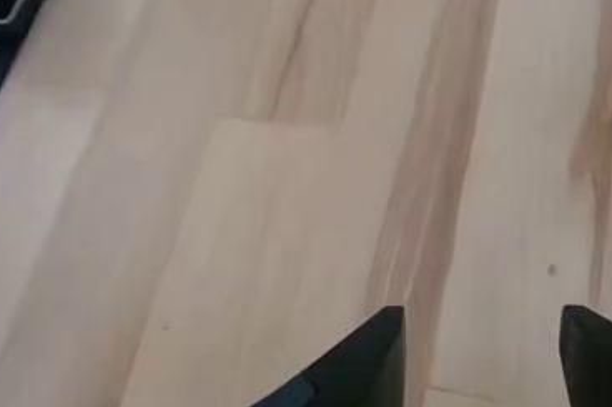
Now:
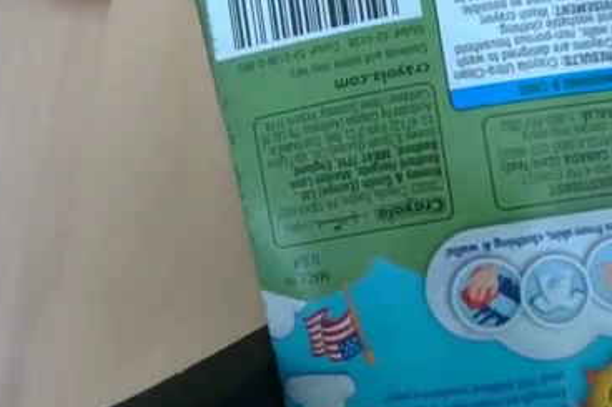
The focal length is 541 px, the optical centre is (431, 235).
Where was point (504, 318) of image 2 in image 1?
out of view
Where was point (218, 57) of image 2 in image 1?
out of view
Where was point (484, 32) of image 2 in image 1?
out of view
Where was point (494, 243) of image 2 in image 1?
out of view
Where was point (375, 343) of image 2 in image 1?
out of view
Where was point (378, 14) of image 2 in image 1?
out of view
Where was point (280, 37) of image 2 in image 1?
out of view
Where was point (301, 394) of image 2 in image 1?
moved
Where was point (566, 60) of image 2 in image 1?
out of view
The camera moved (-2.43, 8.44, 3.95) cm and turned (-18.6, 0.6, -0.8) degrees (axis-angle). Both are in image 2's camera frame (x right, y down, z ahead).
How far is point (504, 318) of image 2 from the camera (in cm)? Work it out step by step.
Match in image 1: out of view, so can't triangulate
Depth: about 7.9 cm
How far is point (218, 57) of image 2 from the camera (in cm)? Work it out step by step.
Match in image 1: out of view, so can't triangulate
Depth: about 8.0 cm
